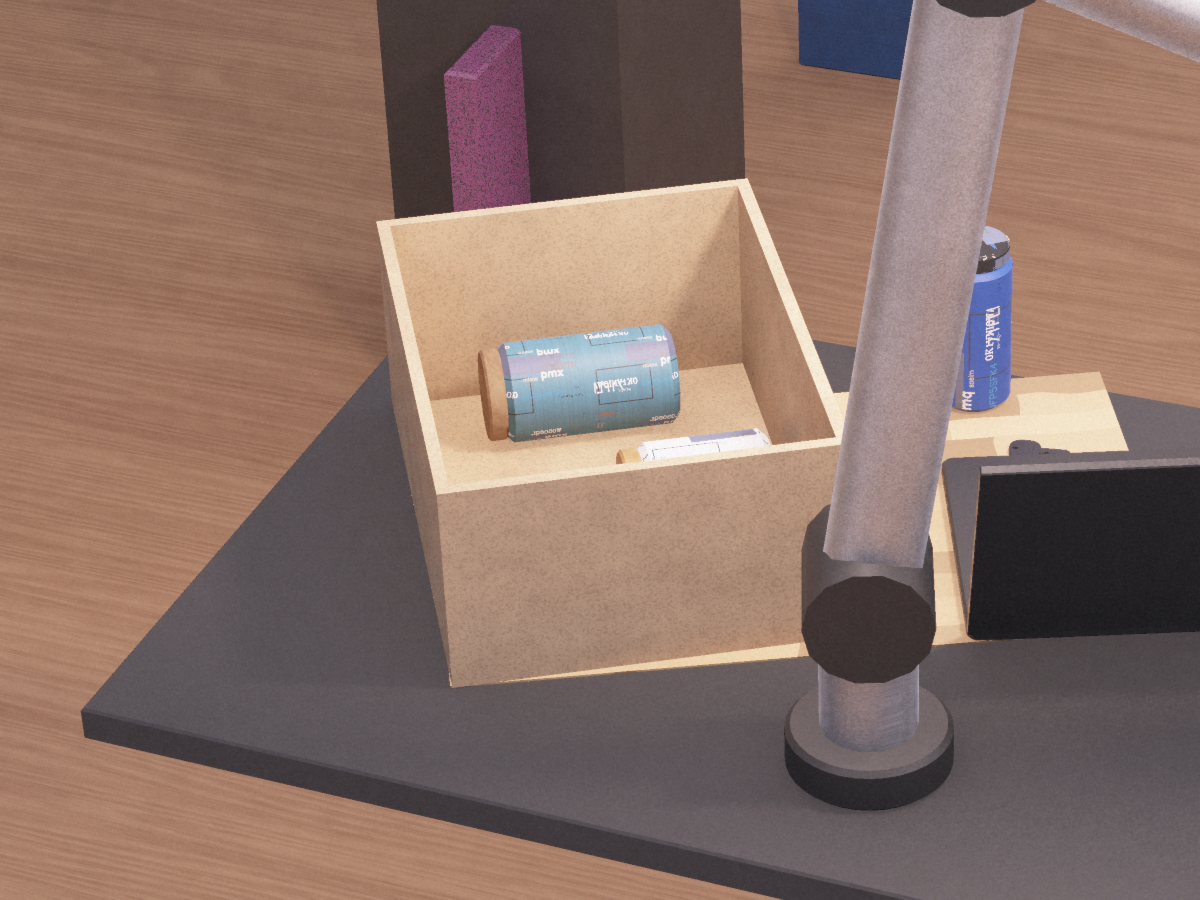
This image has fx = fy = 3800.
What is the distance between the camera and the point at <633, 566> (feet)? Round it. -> 9ft
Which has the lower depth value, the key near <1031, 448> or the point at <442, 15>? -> the key near <1031, 448>
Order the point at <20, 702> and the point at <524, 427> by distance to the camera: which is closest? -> the point at <524, 427>
